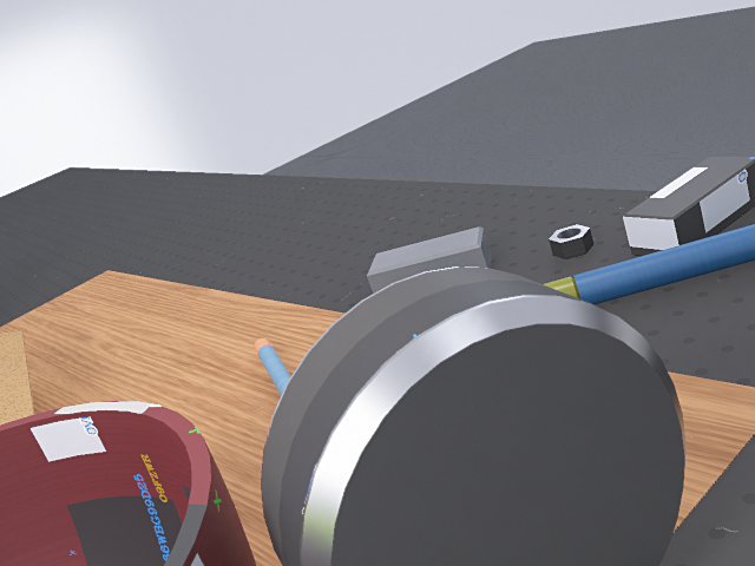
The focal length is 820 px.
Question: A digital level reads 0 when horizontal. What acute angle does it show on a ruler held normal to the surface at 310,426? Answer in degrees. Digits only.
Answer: 47

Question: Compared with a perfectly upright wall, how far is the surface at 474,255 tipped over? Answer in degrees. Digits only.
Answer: 2

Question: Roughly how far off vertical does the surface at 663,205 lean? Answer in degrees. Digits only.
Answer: 90

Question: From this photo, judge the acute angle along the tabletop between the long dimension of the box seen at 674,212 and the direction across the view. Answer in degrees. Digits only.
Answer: 36

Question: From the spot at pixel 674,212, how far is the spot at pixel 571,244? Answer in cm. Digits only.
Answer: 5

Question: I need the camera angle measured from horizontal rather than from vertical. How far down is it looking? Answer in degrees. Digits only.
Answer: 21

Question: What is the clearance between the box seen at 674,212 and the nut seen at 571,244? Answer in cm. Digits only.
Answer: 2

